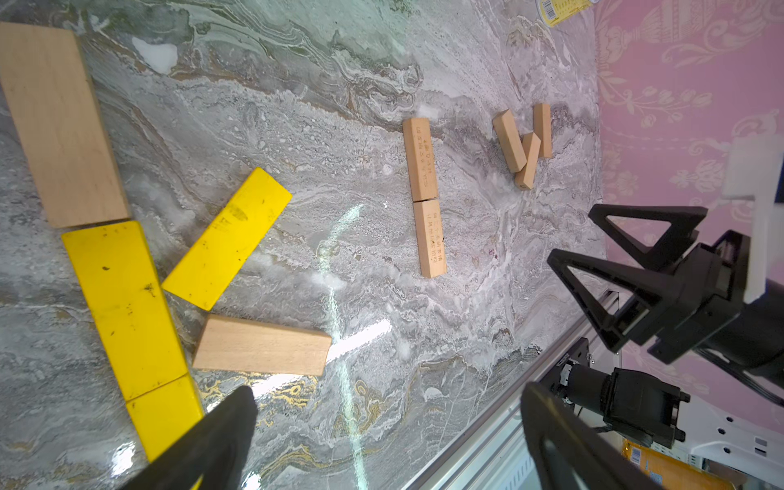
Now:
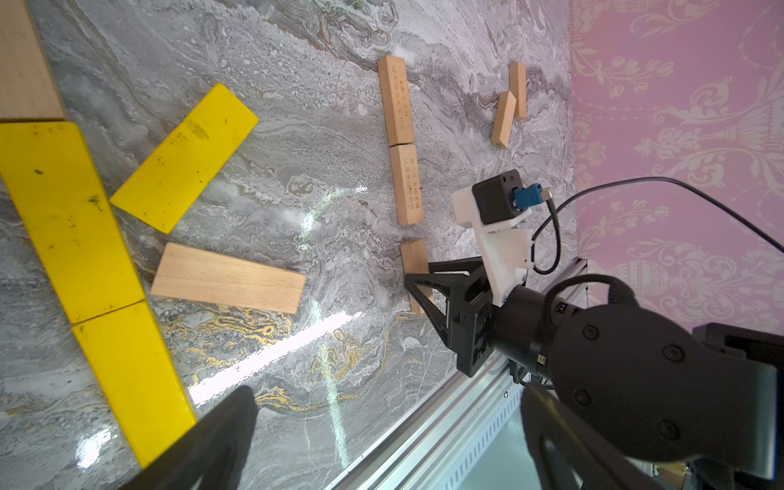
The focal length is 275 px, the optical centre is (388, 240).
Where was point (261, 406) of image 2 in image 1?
[287, 462]
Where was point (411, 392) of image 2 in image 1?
[432, 443]
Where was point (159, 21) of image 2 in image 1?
[208, 116]
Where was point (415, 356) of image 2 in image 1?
[437, 406]
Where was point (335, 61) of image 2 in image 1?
[362, 128]
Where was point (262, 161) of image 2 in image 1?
[294, 230]
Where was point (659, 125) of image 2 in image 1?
[697, 157]
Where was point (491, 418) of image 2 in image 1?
[515, 467]
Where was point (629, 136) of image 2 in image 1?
[663, 167]
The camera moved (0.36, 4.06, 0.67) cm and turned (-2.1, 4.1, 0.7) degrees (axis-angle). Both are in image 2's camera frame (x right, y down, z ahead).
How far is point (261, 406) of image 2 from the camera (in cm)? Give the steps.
In image 1: (287, 462)
Lens distortion: small, but non-square pixels can throw off triangulation
Estimated depth ~ 21.2 cm
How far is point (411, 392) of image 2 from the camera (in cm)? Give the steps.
In image 1: (432, 443)
Lens distortion: small, but non-square pixels can throw off triangulation
Estimated depth ~ 31.7 cm
